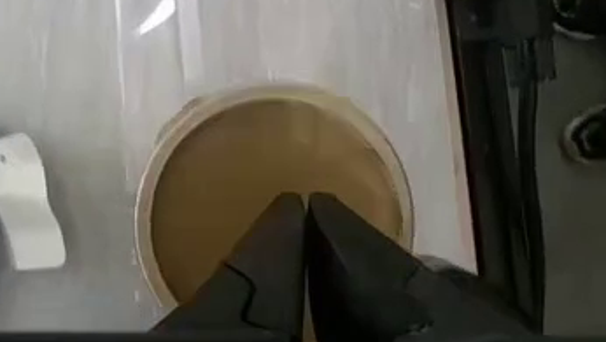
### Taking 9 inches as the threshold, is the spice jar at (239, 174) beyond it from the camera?
no

### At what distance from the camera does the point at (183, 253) appear? In inches, please. Round it. Tell me briefly.
Depth: 5 inches.

### Checking: how far is the point at (333, 186) from my camera right now? In inches, please. Round it. Tell me briefly.
About 5 inches from the camera.

### From this vantage point, how far off is the point at (293, 218)? In inches, please. Round it. Tell me briefly.
Roughly 4 inches.

### the depth at the point at (100, 193)? In inches, please. Round it. Answer in a sentence.
It's about 9 inches away.

### Nearer to camera: the point at (207, 209), or the point at (438, 69)? Tell me briefly.
The point at (207, 209), by the look of it.

